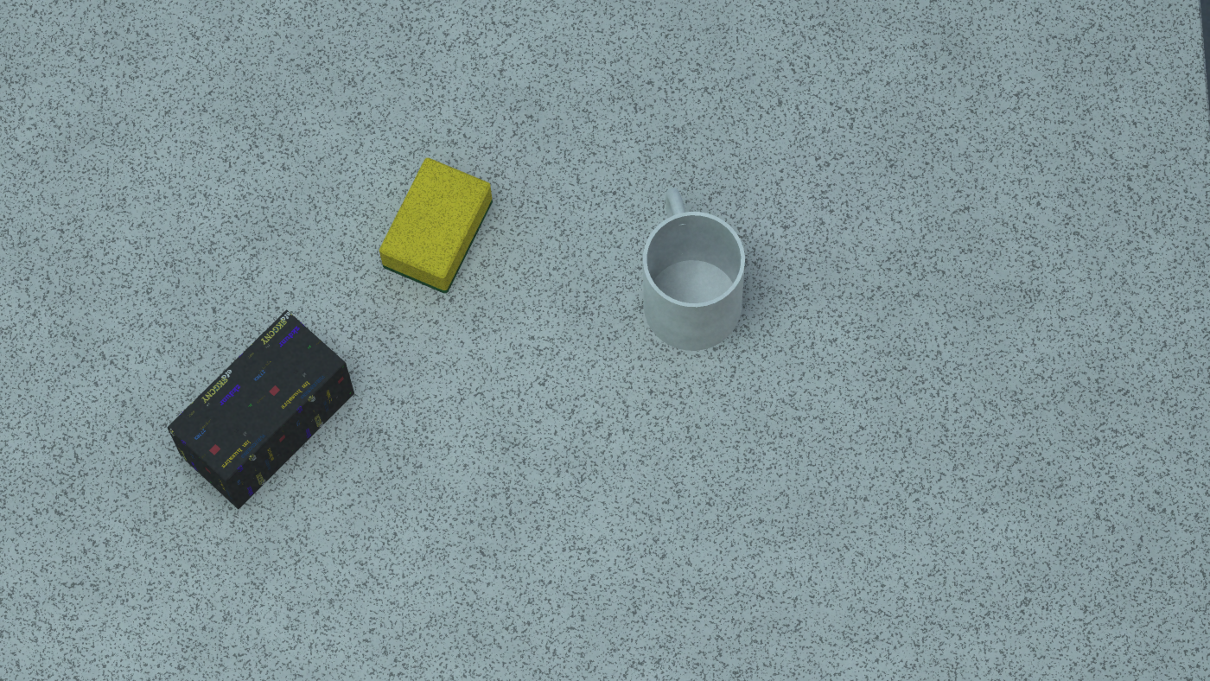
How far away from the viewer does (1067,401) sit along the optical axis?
2489 millimetres

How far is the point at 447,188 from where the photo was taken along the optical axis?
2.516 metres

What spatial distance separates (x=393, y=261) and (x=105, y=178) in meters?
0.252

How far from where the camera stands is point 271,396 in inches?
95.28

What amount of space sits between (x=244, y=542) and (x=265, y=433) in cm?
10.2

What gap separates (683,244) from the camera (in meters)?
2.493

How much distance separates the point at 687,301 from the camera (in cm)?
251.7

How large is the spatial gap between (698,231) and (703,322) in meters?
0.074

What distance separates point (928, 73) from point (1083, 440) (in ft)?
1.084

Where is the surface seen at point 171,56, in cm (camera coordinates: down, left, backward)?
(-23.1, 35.3, -259.9)

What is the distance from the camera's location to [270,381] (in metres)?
2.424

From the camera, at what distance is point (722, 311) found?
96.10 inches

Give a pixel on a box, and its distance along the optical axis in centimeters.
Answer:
(262, 409), 241.7 centimeters

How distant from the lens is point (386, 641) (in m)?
2.434

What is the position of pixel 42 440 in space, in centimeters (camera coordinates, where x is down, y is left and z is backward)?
(7.8, 43.9, -249.2)
